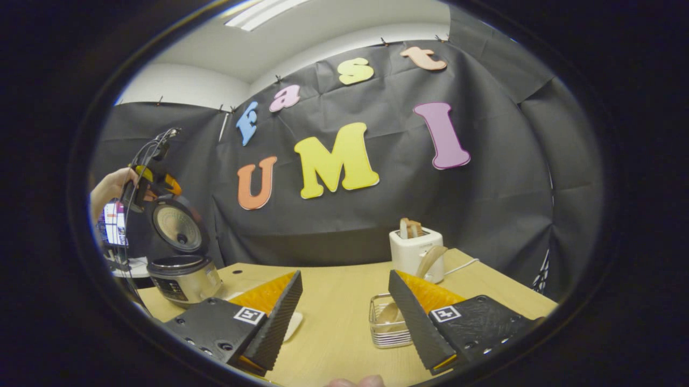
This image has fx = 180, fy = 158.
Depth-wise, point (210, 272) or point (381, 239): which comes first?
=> point (210, 272)
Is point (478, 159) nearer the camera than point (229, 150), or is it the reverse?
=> point (478, 159)
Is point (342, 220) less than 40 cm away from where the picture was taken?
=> nope
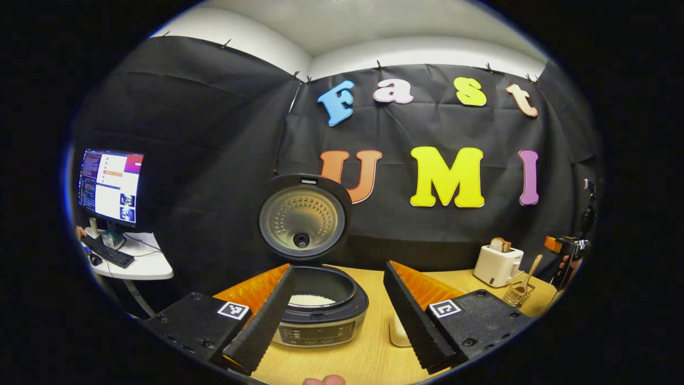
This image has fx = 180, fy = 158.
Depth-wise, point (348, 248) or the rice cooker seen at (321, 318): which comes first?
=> rice cooker seen at (321, 318)
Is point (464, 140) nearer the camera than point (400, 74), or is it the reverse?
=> point (464, 140)
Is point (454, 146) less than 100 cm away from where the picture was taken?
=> yep
